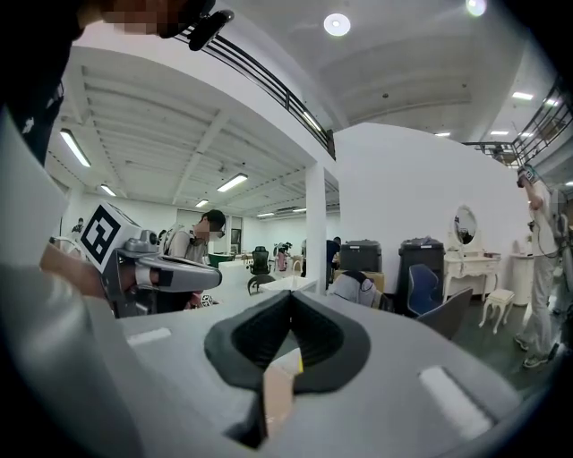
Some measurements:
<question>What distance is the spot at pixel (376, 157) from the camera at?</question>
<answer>Roughly 2.181 metres.</answer>
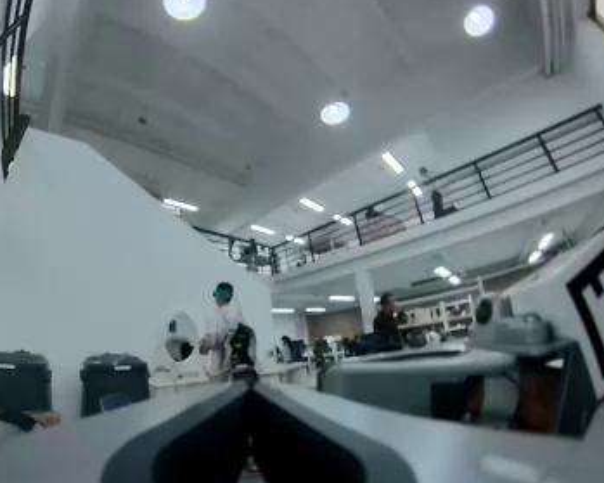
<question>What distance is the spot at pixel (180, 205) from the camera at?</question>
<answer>Roughly 7.772 metres.</answer>
